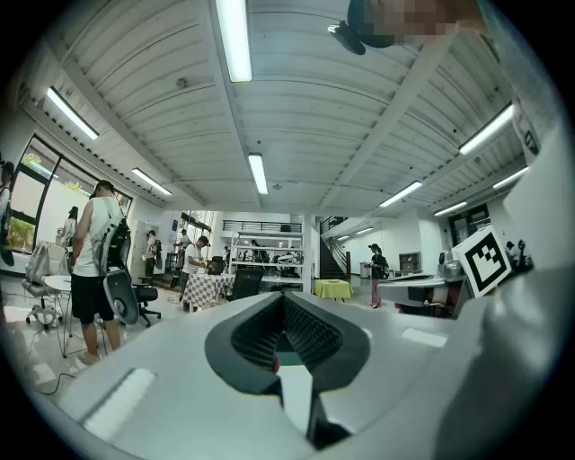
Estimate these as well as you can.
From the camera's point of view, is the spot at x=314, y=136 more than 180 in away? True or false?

false

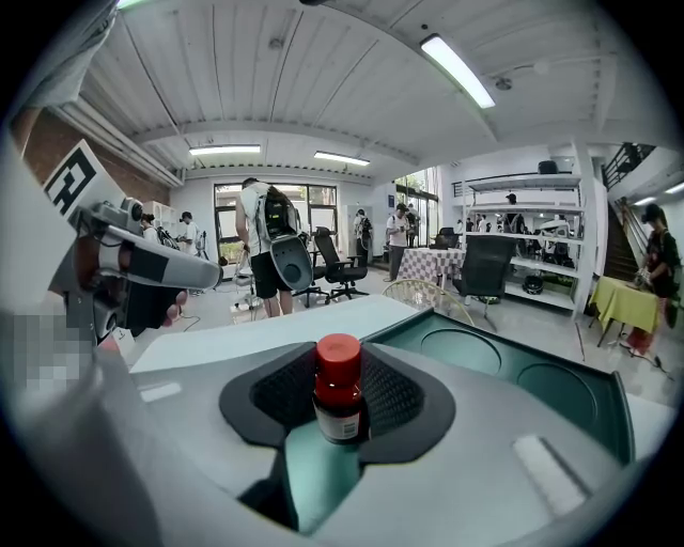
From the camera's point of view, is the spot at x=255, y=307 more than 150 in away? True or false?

false

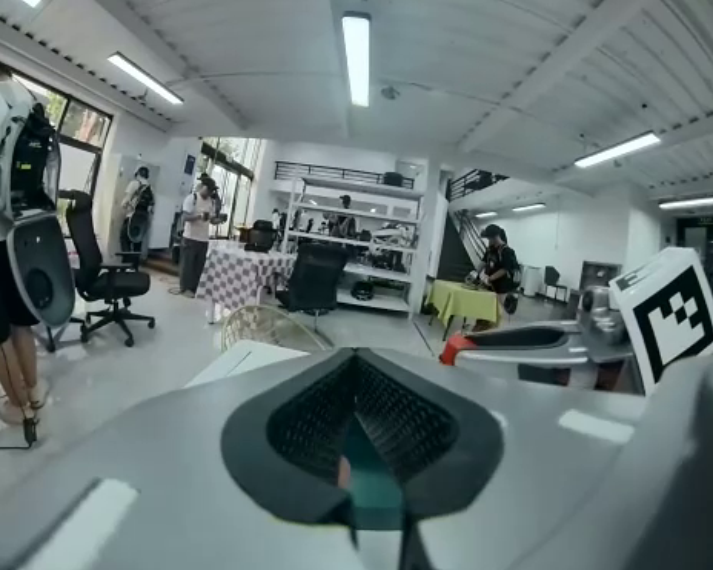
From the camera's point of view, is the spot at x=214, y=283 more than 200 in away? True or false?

false

